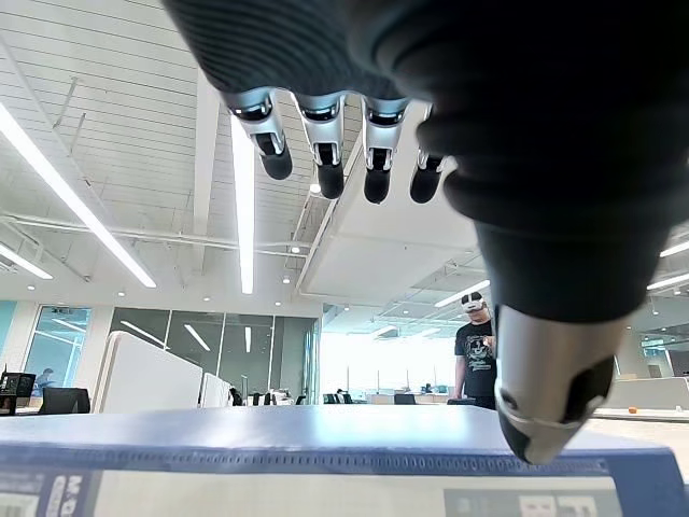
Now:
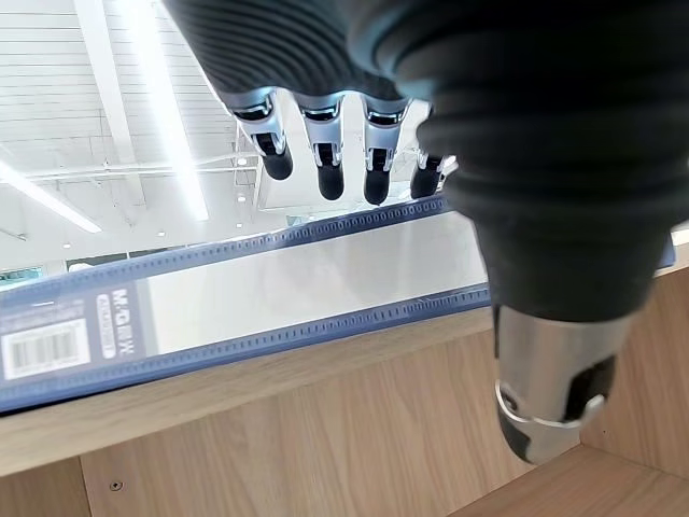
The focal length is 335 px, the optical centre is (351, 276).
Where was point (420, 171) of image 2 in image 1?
on the gripper
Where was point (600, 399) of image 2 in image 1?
on the gripper
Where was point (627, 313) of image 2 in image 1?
on the gripper
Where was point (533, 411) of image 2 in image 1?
on the gripper
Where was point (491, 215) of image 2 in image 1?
on the gripper
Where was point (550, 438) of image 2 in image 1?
on the gripper
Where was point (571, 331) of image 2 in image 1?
on the gripper
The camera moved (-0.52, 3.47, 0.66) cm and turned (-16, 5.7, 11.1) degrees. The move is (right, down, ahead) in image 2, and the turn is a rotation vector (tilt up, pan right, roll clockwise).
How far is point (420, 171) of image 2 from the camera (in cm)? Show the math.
Match in image 1: it moves with the camera, so can't triangulate
Depth ≈ 14.2 cm
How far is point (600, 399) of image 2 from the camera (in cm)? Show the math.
Match in image 1: it moves with the camera, so can't triangulate
Depth ≈ 7.6 cm
